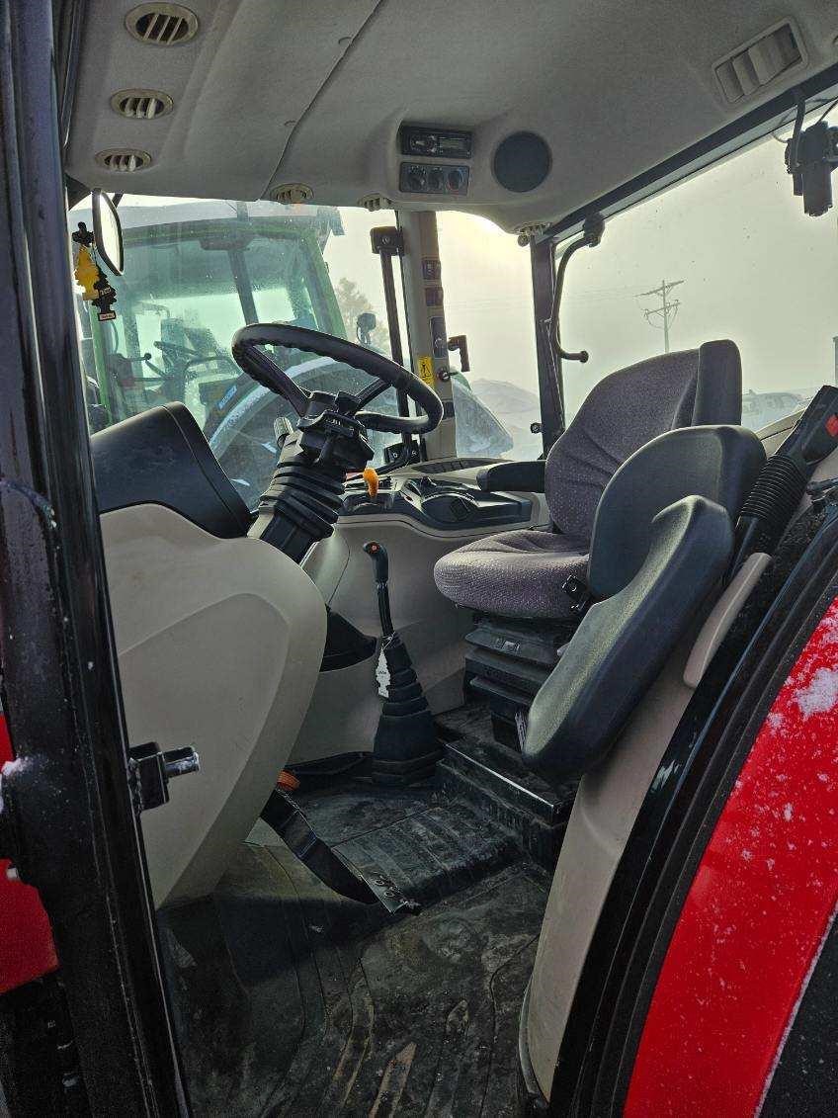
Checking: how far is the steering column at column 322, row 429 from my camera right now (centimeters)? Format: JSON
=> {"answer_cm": 173.1}
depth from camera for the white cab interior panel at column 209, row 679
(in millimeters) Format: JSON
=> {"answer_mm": 1473}
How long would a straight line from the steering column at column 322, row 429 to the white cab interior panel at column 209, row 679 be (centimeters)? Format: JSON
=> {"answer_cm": 49.4}
